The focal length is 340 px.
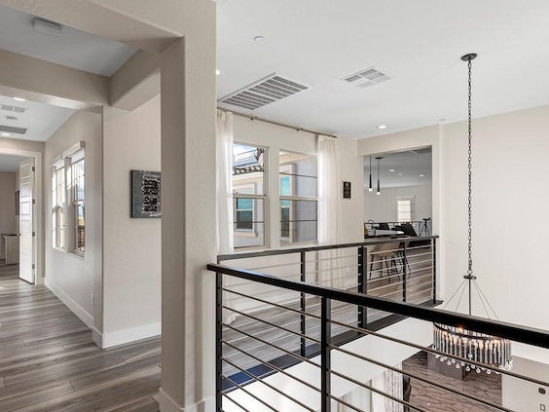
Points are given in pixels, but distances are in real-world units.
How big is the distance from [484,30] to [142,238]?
11.6 ft

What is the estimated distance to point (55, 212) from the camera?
5526 millimetres

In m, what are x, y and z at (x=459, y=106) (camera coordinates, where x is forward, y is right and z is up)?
(4.44, 2.39, 1.28)

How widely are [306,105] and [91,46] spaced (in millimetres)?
2477

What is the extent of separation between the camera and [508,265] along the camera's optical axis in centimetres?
461

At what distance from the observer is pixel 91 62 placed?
3062mm

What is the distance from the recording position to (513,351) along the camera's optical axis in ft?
16.0

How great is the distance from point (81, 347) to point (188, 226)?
2.23 meters

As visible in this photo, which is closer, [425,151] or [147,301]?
[147,301]

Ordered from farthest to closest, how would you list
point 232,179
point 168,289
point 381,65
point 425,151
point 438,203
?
point 425,151
point 438,203
point 232,179
point 381,65
point 168,289

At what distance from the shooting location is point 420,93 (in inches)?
156

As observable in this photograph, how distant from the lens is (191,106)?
2105mm

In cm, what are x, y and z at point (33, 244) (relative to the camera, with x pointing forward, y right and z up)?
(602, -425, -69)

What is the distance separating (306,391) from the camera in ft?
9.97

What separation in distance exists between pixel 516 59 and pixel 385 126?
91.7 inches

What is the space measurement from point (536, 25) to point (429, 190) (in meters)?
12.1

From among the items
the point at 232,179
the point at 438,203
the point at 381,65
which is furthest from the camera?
the point at 438,203

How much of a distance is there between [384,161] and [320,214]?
4.64 meters

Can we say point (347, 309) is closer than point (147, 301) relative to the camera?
No

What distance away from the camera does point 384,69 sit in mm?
3291

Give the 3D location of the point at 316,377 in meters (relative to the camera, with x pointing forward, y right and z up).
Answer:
(3.08, 0.38, -1.54)

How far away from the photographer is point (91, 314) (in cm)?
377

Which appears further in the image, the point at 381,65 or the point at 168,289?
the point at 381,65
